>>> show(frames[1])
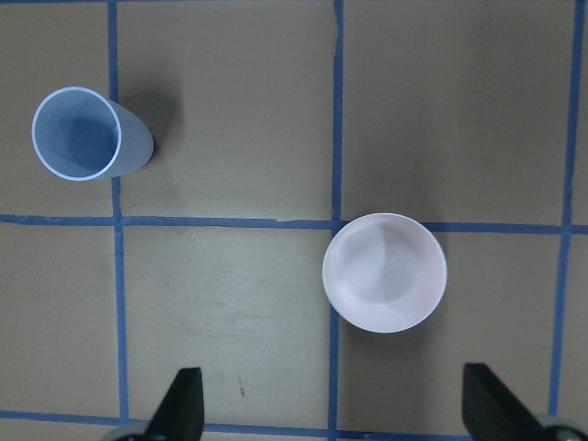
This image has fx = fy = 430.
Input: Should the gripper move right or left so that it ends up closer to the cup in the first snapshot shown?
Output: Left
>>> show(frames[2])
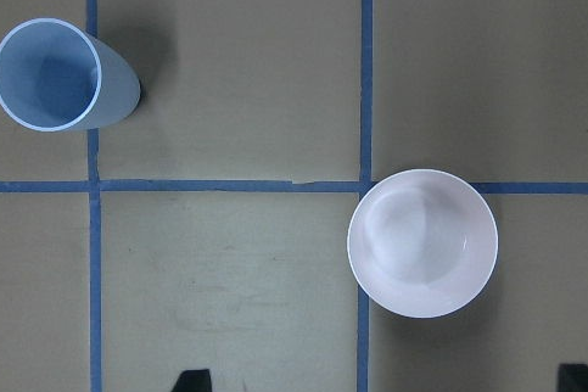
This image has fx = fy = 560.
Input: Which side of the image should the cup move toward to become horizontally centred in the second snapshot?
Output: Right
